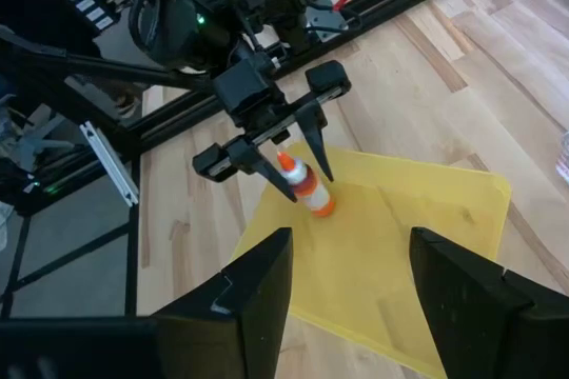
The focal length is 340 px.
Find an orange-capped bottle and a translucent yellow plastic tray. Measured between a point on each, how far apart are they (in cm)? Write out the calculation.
Orange-capped bottle: pixel (310, 190), depth ≈ 38.1 cm
Translucent yellow plastic tray: pixel (396, 194), depth ≈ 41.4 cm
Offset across the image ≈ 10.3 cm
Depth offset = 41.4 − 38.1 = 3.3 cm
Distance = √(offset across the image² + depth offset²) = √(10.3² + 3.3²) = 10.8 cm
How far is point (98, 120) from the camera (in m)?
0.564
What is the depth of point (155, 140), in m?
0.632
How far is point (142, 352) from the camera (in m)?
0.035
